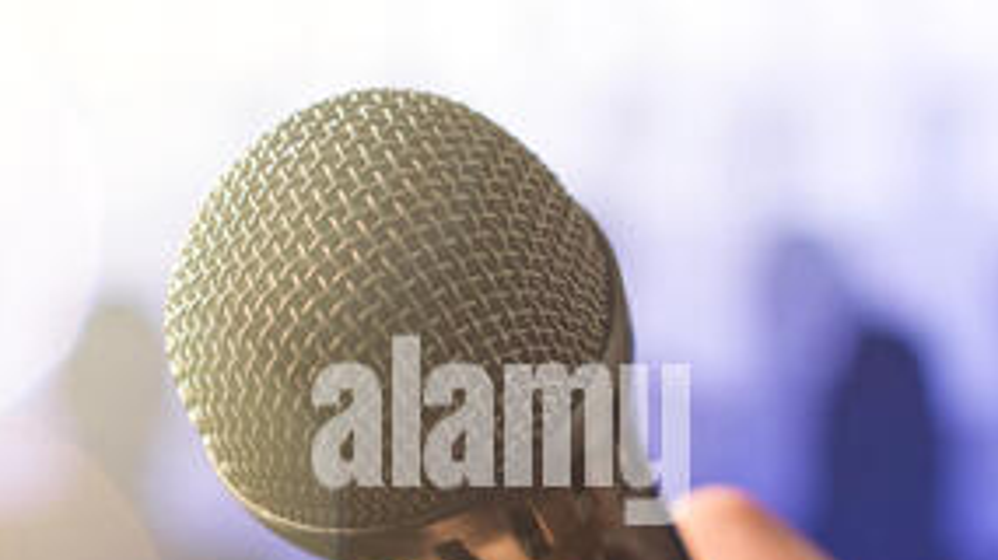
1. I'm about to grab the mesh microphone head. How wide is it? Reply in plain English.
I'd put it at 5.0 centimeters.
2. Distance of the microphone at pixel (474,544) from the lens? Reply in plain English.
The depth is 21.5 centimeters.
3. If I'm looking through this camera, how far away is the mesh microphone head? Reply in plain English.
20.2 centimeters, roughly.
